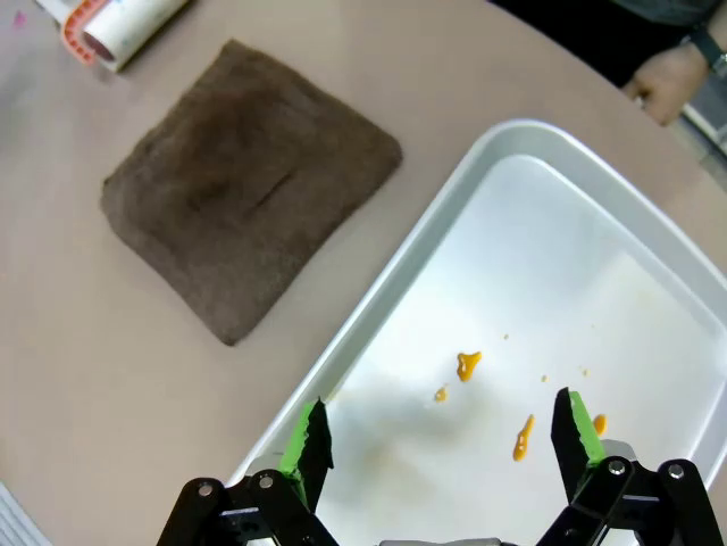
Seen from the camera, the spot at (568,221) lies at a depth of twenty-six centimetres.
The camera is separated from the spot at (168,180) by twenty-five centimetres.
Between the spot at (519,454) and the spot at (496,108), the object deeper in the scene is the spot at (496,108).
